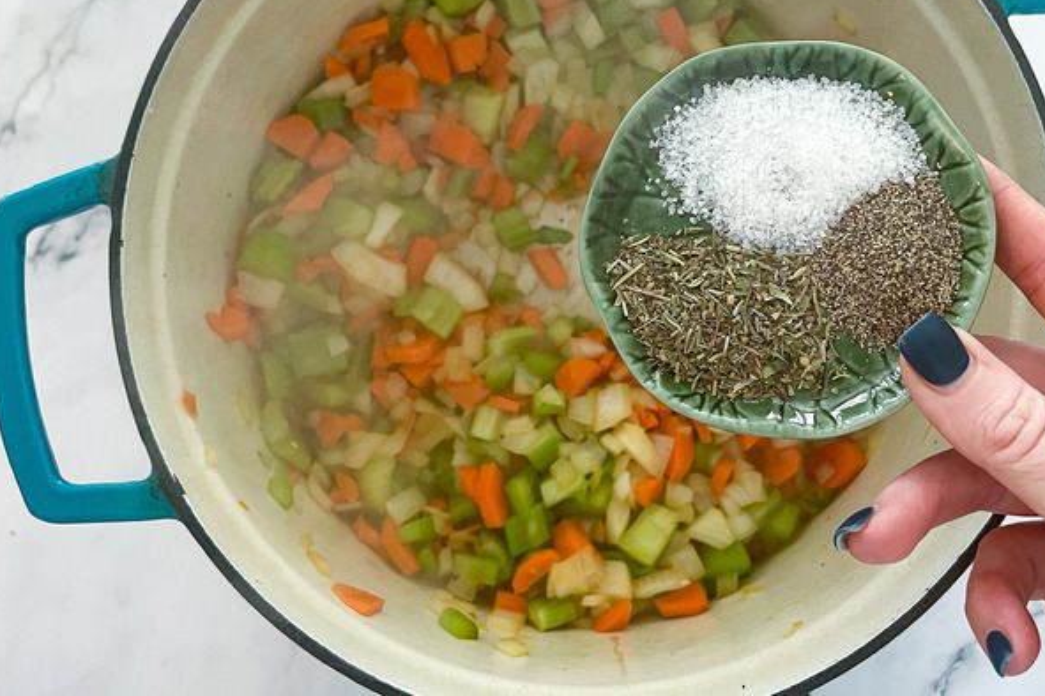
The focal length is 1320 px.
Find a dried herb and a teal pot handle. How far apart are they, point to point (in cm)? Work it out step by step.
Dried herb: at (724, 313), depth ≈ 31.0 cm
Teal pot handle: at (18, 357), depth ≈ 31.9 cm
Offset in the image plane ≈ 17.0 cm
Depth offset = 31.9 − 31.0 = 0.9 cm
Distance = √(offset in the image plane² + depth offset²) = √(17.0² + 0.9²) = 17.0 cm
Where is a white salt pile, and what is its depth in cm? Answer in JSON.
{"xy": [782, 158], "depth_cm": 30.8}
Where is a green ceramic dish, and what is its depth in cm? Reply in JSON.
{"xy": [648, 214], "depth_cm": 32.8}
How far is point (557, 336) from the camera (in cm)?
39.4
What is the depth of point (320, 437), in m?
0.390
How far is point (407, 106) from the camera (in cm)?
40.1
